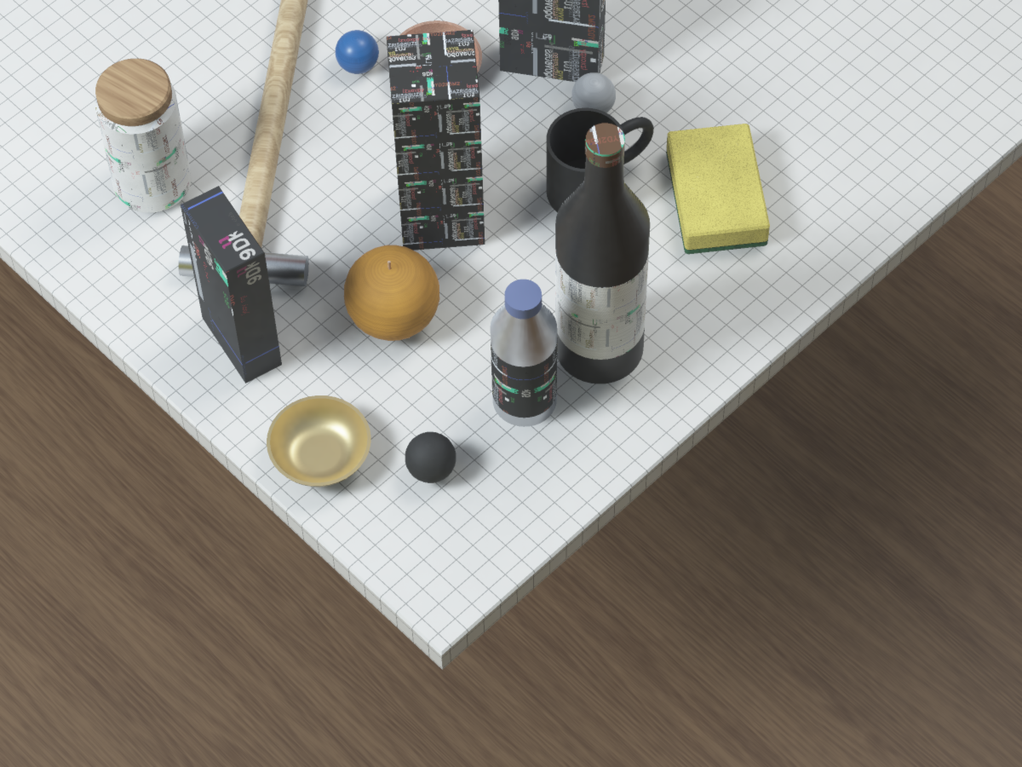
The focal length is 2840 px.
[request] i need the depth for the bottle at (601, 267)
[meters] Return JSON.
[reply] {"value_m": 2.26}
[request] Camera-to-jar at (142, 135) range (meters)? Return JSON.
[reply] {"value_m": 2.41}
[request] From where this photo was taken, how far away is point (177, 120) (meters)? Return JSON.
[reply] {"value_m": 2.43}
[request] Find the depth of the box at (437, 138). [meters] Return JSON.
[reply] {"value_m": 2.35}
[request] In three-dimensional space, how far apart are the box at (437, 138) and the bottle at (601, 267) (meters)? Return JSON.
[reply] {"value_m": 0.19}
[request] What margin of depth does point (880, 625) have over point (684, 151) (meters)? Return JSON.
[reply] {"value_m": 0.60}
